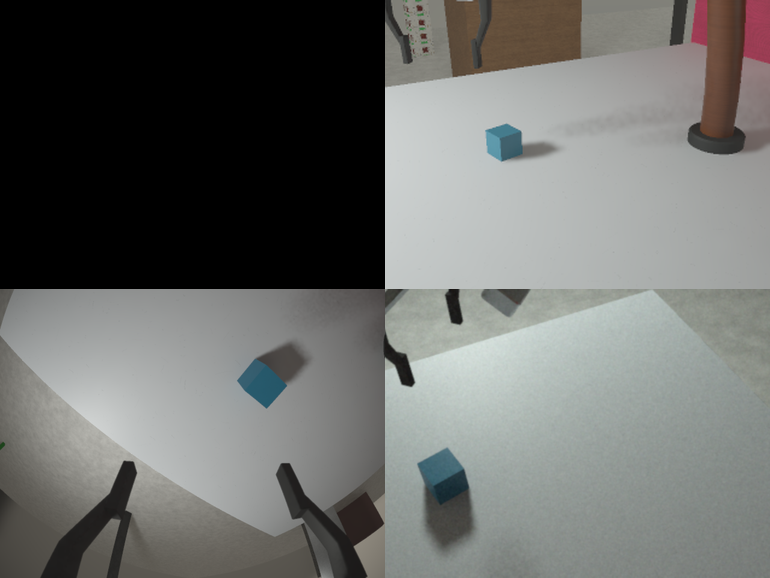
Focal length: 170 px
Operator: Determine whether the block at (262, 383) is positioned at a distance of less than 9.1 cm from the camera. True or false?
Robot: False.
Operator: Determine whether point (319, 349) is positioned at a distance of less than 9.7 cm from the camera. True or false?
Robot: False.
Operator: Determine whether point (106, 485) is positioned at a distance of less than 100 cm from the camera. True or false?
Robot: False.
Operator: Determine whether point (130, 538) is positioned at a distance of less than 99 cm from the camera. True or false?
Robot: False.
